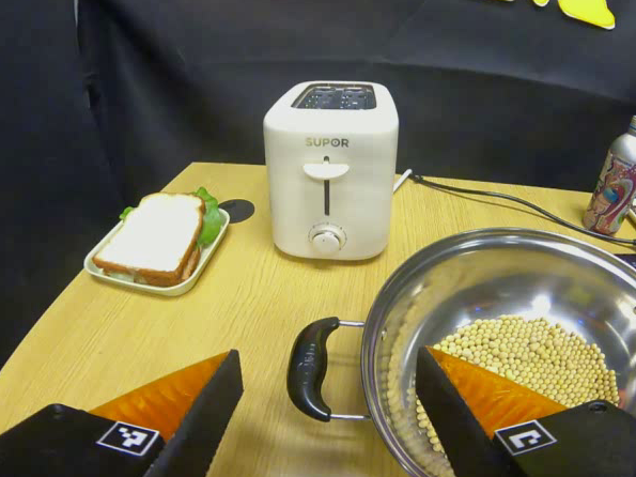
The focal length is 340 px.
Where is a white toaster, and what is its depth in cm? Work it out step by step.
Pixel: (331, 124)
Opposite edges: (267, 168), (394, 172)
Size in the image = sqrt((394 - 267)**2 + (172 - 168)**2) = 127 px
Real size ~ 10.8 cm
Distance from the camera = focal length * real size / size in the image = 340 * 10.8 / 127 = 28.9 cm
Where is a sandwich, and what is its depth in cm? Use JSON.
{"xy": [170, 226], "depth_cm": 31.8}
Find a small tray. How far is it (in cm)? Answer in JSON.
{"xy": [180, 290], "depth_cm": 27.8}
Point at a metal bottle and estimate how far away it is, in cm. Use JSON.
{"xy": [625, 158], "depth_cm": 30.3}
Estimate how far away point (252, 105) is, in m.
0.536
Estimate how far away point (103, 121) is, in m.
0.501
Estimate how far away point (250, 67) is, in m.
0.499
